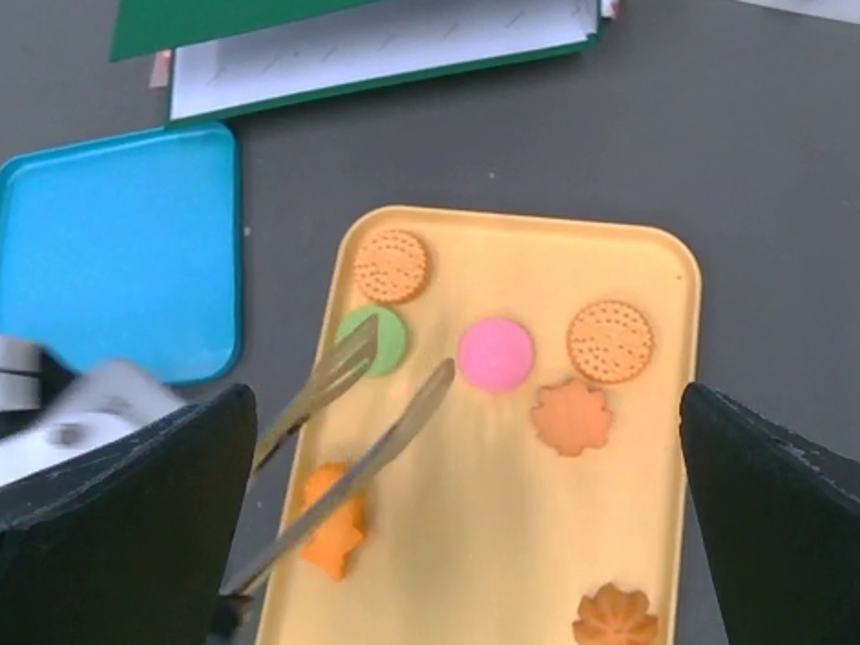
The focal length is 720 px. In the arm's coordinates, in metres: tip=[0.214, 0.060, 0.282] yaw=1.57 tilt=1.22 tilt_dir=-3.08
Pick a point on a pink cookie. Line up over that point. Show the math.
Pink cookie: at (493, 346)
Spot straight below the gripper: (546, 496)
Offset right in the image ~ -0.029 m
Offset up in the image ~ 0.087 m
Image right, in the arm's axes = (cos(yaw), sin(yaw)) = (cos(1.57), sin(1.57)) = (0.001, 1.000)
Image up, in the arm's axes = (-sin(yaw), cos(yaw)) = (-1.000, 0.001)
Move = offset right * image right + offset up * image up = -0.029 * (0.001, 1.000) + 0.087 * (-1.000, 0.001) = (-0.087, -0.029) m
Goal = tip + move = (0.214, 0.060) + (-0.087, -0.029) = (0.127, 0.031) m
Distance to move = sqrt((-0.087)**2 + (-0.029)**2) = 0.092 m
Lined up already (within 0.02 m)? 0.092 >= 0.02, so no
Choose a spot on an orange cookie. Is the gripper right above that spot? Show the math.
Orange cookie: at (607, 340)
Spot straight below the gripper: (546, 496)
Offset right in the image ~ 0.037 m
Offset up in the image ~ 0.086 m
Image right, in the arm's axes = (cos(yaw), sin(yaw)) = (cos(1.57), sin(1.57)) = (0.001, 1.000)
Image up, in the arm's axes = (-sin(yaw), cos(yaw)) = (-1.000, 0.001)
Move = offset right * image right + offset up * image up = 0.037 * (0.001, 1.000) + 0.086 * (-1.000, 0.001) = (-0.086, 0.037) m
Goal = tip + move = (0.214, 0.060) + (-0.086, 0.037) = (0.128, 0.097) m
Distance to move = sqrt((-0.086)**2 + 0.037**2) = 0.094 m
Lined up (within 0.02 m)? 0.094 >= 0.02, so no
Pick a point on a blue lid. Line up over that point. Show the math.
Blue lid: at (112, 232)
Spot straight below the gripper: (546, 496)
Offset right in the image ~ -0.296 m
Offset up in the image ~ 0.179 m
Image right, in the arm's axes = (cos(yaw), sin(yaw)) = (cos(1.57), sin(1.57)) = (0.001, 1.000)
Image up, in the arm's axes = (-sin(yaw), cos(yaw)) = (-1.000, 0.001)
Move = offset right * image right + offset up * image up = -0.296 * (0.001, 1.000) + 0.179 * (-1.000, 0.001) = (-0.179, -0.296) m
Goal = tip + move = (0.214, 0.060) + (-0.179, -0.296) = (0.035, -0.236) m
Distance to move = sqrt((-0.179)**2 + (-0.296)**2) = 0.346 m
Lined up already (within 0.02 m)? 0.346 >= 0.02, so no
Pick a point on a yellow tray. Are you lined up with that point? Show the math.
Yellow tray: at (440, 634)
Spot straight below the gripper: (546, 496)
Offset right in the image ~ -0.060 m
Offset up in the image ~ -0.073 m
Image right, in the arm's axes = (cos(yaw), sin(yaw)) = (cos(1.57), sin(1.57)) = (0.001, 1.000)
Image up, in the arm's axes = (-sin(yaw), cos(yaw)) = (-1.000, 0.001)
Move = offset right * image right + offset up * image up = -0.060 * (0.001, 1.000) + (-0.073) * (-1.000, 0.001) = (0.073, -0.060) m
Goal = tip + move = (0.214, 0.060) + (0.073, -0.060) = (0.287, 0.000) m
Distance to move = sqrt(0.073**2 + (-0.060)**2) = 0.094 m
Lined up (within 0.02 m)? 0.094 >= 0.02, so no
